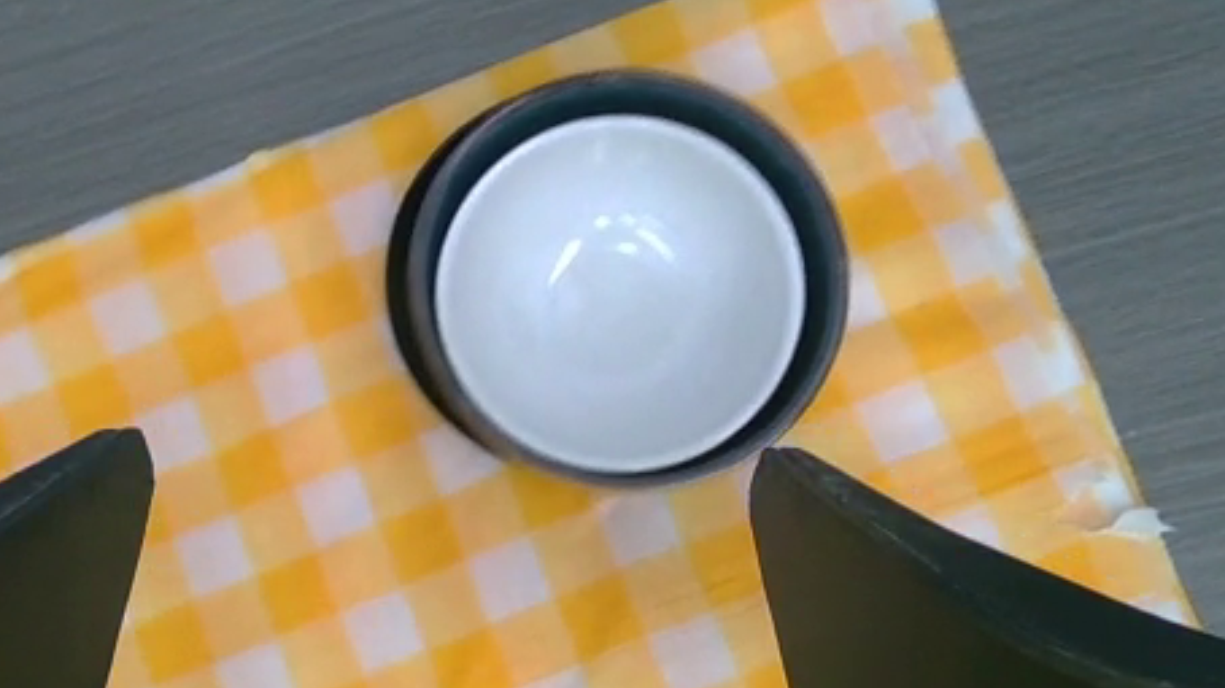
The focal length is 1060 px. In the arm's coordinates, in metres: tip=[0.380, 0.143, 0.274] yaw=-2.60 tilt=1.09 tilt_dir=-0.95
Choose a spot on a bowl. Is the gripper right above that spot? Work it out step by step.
Bowl: pixel (619, 273)
Where the gripper would land: (545, 531)
Error right in the image ~ 0.028 m
Error up in the image ~ 0.087 m
Image right, in the arm's axes = (cos(yaw), sin(yaw)) = (cos(-2.60), sin(-2.60)) = (-0.857, -0.516)
Image up, in the arm's axes = (-sin(yaw), cos(yaw)) = (0.516, -0.857)
Move = error right * image right + error up * image up = 0.028 * (-0.857, -0.516) + 0.087 * (0.516, -0.857) = (0.021, -0.089) m
Target = tip + move = (0.380, 0.143) + (0.021, -0.089) = (0.401, 0.054) m
Length of the move = sqrt(0.021**2 + (-0.089)**2) = 0.091 m
Lined up (within 0.02 m)? 0.091 >= 0.02, so no
